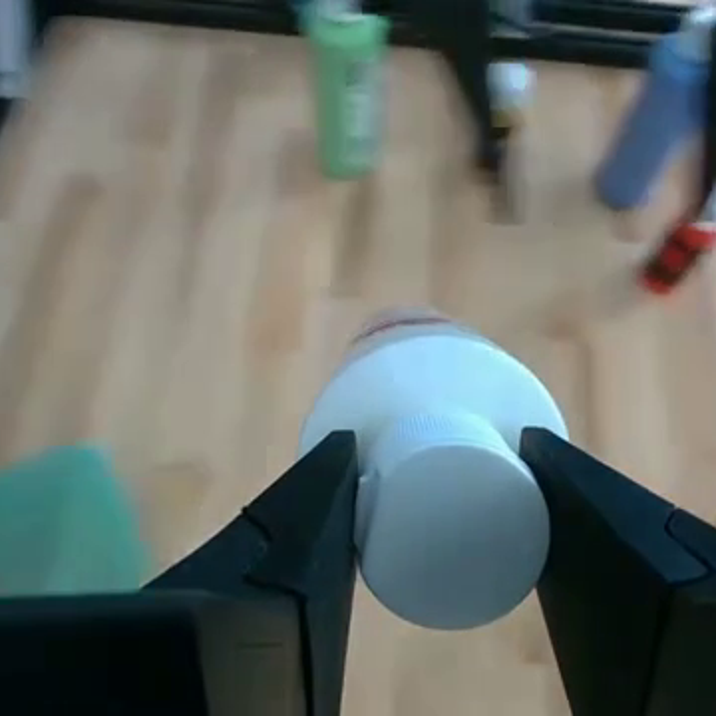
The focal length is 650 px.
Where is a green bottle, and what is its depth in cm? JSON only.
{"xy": [347, 32], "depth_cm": 42.1}
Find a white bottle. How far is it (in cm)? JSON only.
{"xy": [436, 396], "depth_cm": 10.8}
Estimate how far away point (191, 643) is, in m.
0.038
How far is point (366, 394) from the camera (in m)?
0.110
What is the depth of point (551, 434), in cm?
10.3
